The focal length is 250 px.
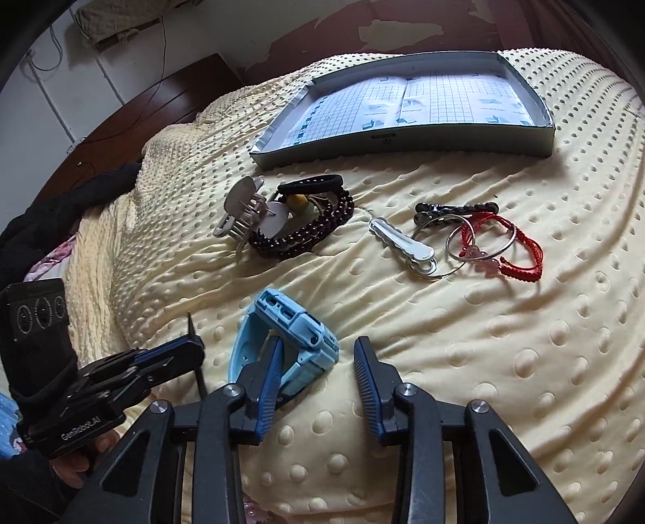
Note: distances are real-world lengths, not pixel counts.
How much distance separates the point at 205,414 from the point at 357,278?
112mm

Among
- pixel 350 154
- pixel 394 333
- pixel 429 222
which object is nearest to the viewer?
pixel 394 333

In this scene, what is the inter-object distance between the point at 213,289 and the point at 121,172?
83.5 centimetres

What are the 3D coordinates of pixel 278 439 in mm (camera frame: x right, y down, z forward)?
(-20, 79, 104)

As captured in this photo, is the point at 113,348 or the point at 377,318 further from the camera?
the point at 113,348

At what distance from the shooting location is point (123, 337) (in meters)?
0.343

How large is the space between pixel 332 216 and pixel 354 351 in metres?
0.105

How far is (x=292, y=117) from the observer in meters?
0.340

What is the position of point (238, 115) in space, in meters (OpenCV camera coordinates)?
(-0.207, -0.424, 0.507)

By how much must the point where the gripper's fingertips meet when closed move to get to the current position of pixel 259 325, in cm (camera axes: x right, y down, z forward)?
(-3.5, -1.1, 0.8)

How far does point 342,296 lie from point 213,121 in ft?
2.956

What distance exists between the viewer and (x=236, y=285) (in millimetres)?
189

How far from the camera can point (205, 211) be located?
0.269 meters

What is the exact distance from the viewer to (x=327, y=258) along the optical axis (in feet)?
0.546

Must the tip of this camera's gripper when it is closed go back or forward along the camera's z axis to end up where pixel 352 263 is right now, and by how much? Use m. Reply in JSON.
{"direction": "forward", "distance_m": 0.027}

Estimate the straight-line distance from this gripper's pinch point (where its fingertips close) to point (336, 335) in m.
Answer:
0.011

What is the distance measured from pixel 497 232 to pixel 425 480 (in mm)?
129

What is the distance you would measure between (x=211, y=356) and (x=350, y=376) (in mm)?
104

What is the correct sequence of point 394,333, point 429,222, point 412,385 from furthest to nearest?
point 429,222 > point 394,333 > point 412,385

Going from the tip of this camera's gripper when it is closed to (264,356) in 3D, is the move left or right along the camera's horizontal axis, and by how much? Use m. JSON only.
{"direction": "left", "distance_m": 0.024}

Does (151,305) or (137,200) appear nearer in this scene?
(151,305)

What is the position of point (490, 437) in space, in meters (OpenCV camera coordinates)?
(0.054, 0.049, 0.051)

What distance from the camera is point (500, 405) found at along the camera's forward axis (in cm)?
6.9

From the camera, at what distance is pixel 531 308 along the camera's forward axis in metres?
0.079

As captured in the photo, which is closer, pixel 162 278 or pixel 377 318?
pixel 377 318

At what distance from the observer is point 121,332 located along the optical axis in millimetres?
356

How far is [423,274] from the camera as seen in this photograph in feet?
0.415
